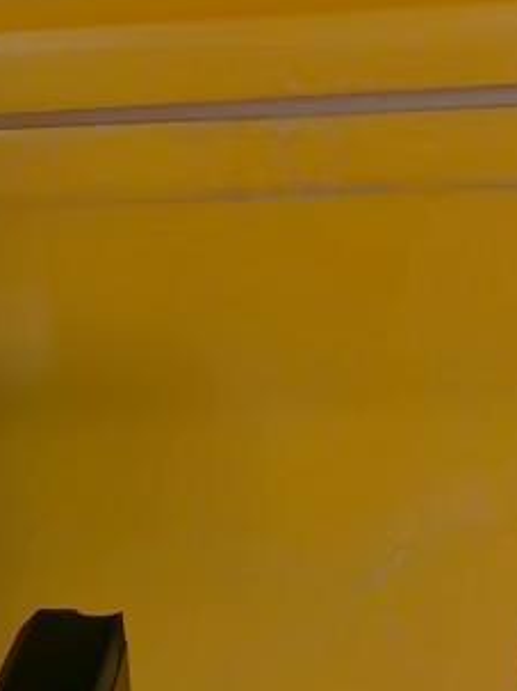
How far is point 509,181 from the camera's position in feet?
0.532

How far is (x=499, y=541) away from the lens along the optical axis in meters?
0.276

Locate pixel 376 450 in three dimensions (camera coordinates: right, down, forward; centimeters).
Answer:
(3.5, 3.0, 26.6)

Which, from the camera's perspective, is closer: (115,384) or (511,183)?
(511,183)

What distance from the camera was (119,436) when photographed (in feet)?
0.893

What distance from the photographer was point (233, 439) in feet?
0.882

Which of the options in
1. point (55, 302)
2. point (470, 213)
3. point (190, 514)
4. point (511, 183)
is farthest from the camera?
point (190, 514)

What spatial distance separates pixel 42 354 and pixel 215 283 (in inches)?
2.15

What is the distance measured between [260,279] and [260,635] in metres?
0.120

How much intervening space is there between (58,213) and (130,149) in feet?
0.267

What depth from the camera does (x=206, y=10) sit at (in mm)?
172

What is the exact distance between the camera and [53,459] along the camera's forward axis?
0.911 ft

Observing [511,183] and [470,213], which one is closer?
[511,183]

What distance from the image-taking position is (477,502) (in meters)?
0.271

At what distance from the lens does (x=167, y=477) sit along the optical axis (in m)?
0.277

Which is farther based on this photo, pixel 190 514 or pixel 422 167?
pixel 190 514

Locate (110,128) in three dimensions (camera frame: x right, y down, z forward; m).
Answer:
(-0.028, -0.040, 0.167)

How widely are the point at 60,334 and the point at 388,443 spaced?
98 millimetres

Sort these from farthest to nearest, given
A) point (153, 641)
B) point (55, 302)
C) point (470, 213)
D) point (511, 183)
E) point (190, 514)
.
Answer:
point (153, 641)
point (190, 514)
point (55, 302)
point (470, 213)
point (511, 183)

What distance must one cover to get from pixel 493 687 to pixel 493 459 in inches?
3.30

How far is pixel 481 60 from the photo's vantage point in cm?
15.4

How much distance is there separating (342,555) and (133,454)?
0.070 m

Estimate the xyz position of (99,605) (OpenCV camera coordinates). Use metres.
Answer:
(-0.049, 0.079, 0.300)
